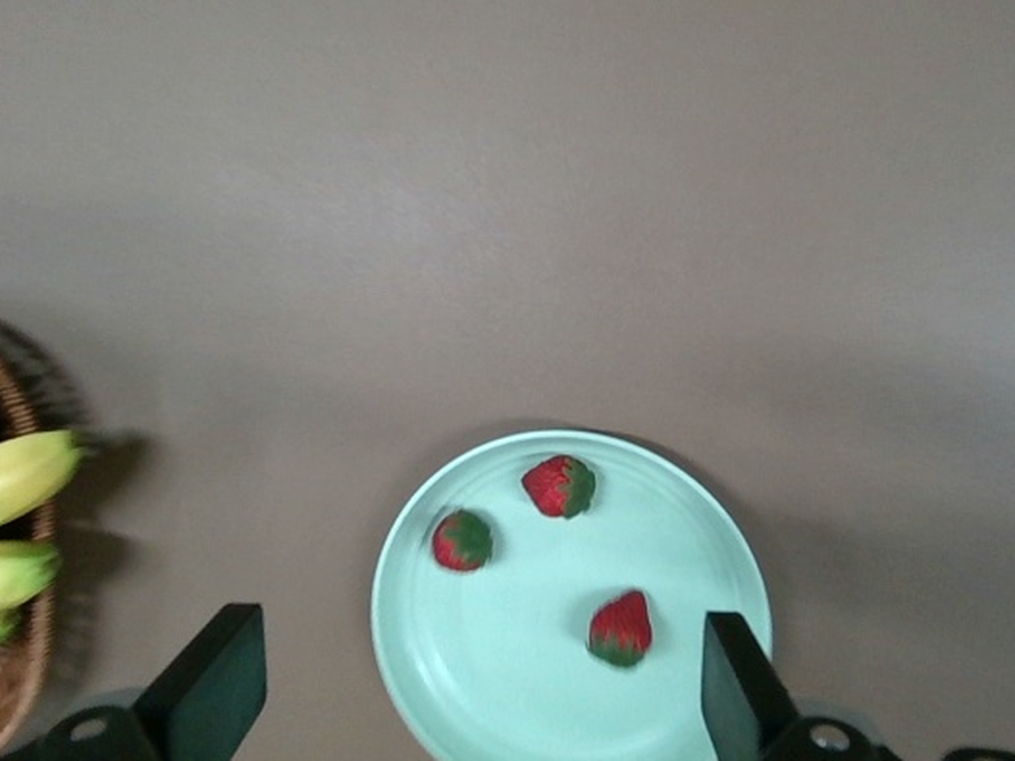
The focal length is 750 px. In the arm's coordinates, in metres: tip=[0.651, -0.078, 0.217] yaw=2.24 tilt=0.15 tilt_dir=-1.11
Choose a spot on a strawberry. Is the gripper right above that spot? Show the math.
Strawberry: at (557, 482)
Where the gripper would land: (573, 477)
Error right in the image ≈ -0.008 m
Error up in the image ≈ -0.002 m
Image right, in the arm's axes = (cos(yaw), sin(yaw)) = (cos(2.24), sin(2.24)) = (-0.620, 0.784)
Image up, in the arm's axes = (-sin(yaw), cos(yaw)) = (-0.784, -0.620)
Move = error right * image right + error up * image up = -0.008 * (-0.620, 0.784) + (-0.002) * (-0.784, -0.620) = (0.007, -0.005) m
Goal = tip + move = (0.651, -0.078) + (0.007, -0.005) = (0.658, -0.083) m
Distance to move = sqrt(0.007^2 + (-0.005)^2) = 0.009 m
Lined up (within 0.02 m)? 0.009 < 0.02, so yes
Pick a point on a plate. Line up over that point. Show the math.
Plate: at (557, 733)
Where the gripper would land: (573, 477)
Error right in the image ≈ -0.014 m
Error up in the image ≈ -0.142 m
Image right, in the arm's axes = (cos(yaw), sin(yaw)) = (cos(2.24), sin(2.24)) = (-0.620, 0.784)
Image up, in the arm's axes = (-sin(yaw), cos(yaw)) = (-0.784, -0.620)
Move = error right * image right + error up * image up = -0.014 * (-0.620, 0.784) + (-0.142) * (-0.784, -0.620) = (0.120, 0.077) m
Goal = tip + move = (0.651, -0.078) + (0.120, 0.077) = (0.771, -0.001) m
Distance to move = sqrt(0.120^2 + 0.077^2) = 0.143 m
Already lined up (within 0.02 m)? 0.143 >= 0.02, so no
